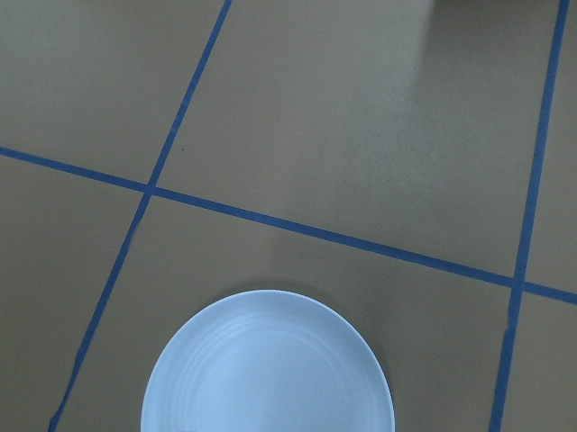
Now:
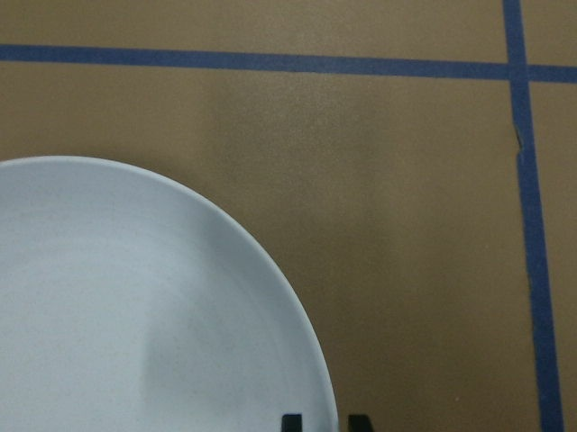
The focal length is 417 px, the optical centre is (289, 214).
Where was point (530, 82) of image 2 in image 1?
[523, 291]
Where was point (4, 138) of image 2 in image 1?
[252, 264]
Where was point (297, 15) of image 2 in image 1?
[403, 228]
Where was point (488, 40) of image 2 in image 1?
[504, 262]
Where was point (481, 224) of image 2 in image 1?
[476, 363]
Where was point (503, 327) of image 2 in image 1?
[474, 418]
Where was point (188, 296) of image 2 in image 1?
[326, 363]
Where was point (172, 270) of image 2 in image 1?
[321, 349]
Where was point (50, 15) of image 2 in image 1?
[280, 204]
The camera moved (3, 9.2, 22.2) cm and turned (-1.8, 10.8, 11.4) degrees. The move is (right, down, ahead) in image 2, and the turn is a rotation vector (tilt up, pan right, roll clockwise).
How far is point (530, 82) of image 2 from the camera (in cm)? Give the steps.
In image 1: (523, 291)
Lens distortion: small
With the camera's turn undone = (523, 291) rotated by (1.8, -10.8, -11.4) degrees = (436, 236)
Disparity in y = 236 − 82 = 154 px
Pixels from centre = 236 − 214 = 22 px
Depth = (focal length × move down − pixels from centre × move ahead) / disparity = (417 × 9.2 − 22 × 22.2) / 154 = (3836.4 − 488.4) / 154 = 3348 / 154 = 21.7 cm
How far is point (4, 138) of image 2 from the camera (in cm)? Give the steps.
In image 1: (252, 264)
Lens distortion: small
With the camera's turn undone = (252, 264) rotated by (1.8, -10.8, -11.4) degrees = (181, 267)
Disparity in x = 181 − 4 = 177 px
Pixels from centre = 181 − 289 = -108 px
Depth = (focal length × move right − pixels from centre × move ahead) / disparity = (417 × 3 − (-108) × 22.2) / 177 = (1251 − (-2397.6)) / 177 = 3648.6 / 177 = 20.6 cm
